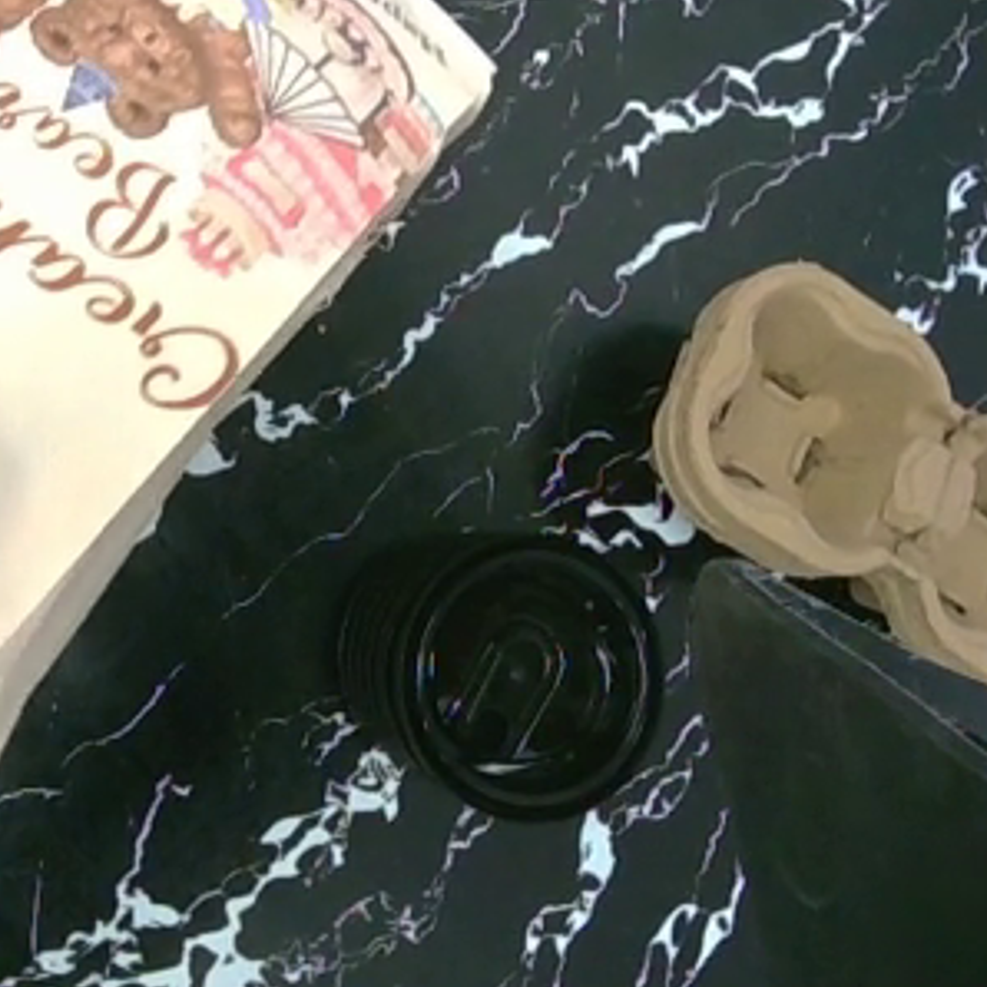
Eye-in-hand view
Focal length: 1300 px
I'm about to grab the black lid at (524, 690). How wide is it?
The width of the black lid at (524, 690) is 8.6 centimetres.

